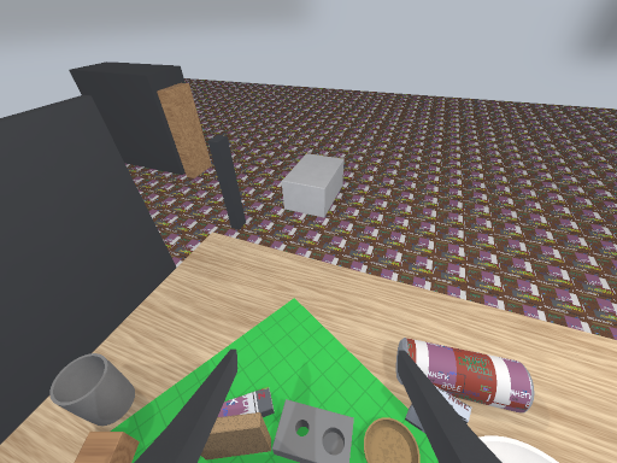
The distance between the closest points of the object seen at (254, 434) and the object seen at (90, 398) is 11 centimetres.
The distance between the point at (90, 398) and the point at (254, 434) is 17 centimetres.
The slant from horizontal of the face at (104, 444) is 0 deg.
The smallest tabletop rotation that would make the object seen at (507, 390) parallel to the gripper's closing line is 13 deg.
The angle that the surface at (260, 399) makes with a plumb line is 90 deg.
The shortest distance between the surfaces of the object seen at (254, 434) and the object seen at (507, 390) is 16 centimetres.
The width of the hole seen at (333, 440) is 2 centimetres.
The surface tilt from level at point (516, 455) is 32 deg.
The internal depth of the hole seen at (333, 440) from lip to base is 2 centimetres.
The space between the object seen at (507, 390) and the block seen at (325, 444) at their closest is 7 centimetres.
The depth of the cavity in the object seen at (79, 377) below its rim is 7 centimetres.
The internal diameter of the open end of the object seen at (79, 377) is 5 centimetres.
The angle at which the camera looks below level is 41 deg.
